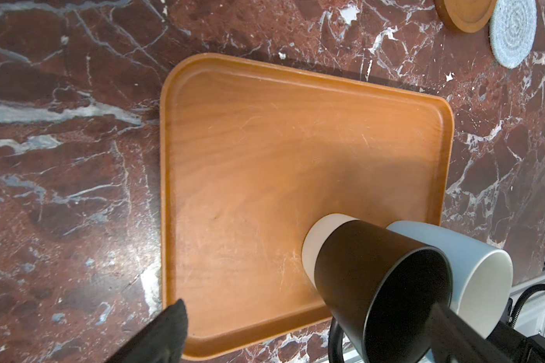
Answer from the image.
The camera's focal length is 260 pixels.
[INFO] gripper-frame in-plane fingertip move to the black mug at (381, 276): 48 millimetres to the right, 41 millimetres down
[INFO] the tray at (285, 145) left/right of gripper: left
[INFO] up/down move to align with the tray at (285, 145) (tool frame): 3 millimetres up
